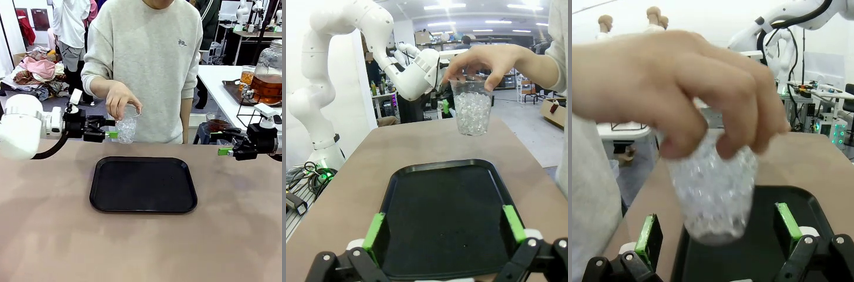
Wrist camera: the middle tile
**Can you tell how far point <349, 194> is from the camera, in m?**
0.497 meters

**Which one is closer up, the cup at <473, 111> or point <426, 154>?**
the cup at <473, 111>

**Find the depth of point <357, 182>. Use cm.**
55.0 centimeters

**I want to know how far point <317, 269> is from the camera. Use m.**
0.088 meters

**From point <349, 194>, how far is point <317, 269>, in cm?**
43.5 centimeters

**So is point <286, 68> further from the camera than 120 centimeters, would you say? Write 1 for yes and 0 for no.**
1

